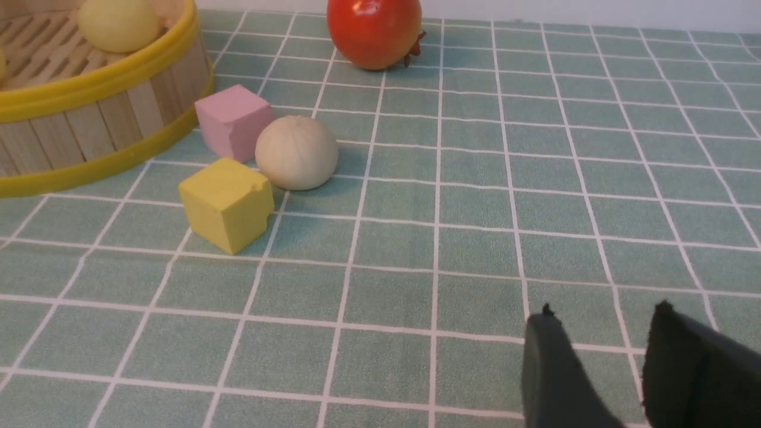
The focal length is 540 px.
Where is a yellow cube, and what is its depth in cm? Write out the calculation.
Position in the image: (226, 192)
Opposite edges: (207, 167), (252, 241)
Span in the image = √((252 − 207)² + (241 − 167)²) = 87 px
True span ≈ 4.9 cm
Distance = focal length × true span / span in the image = 540 × 4.9 / 87 = 30.4 cm
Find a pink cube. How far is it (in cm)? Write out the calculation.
Position in the image: (233, 112)
Opposite edges: (213, 151), (245, 88)
Span in the image = √((245 − 213)² + (151 − 88)²) = 71 px
True span ≈ 4.9 cm
Distance = focal length × true span / span in the image = 540 × 4.9 / 71 = 37.3 cm
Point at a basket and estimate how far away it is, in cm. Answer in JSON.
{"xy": [96, 106], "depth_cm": 32.8}
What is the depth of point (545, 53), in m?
0.50
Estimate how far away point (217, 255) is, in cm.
30.9
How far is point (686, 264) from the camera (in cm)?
31.3
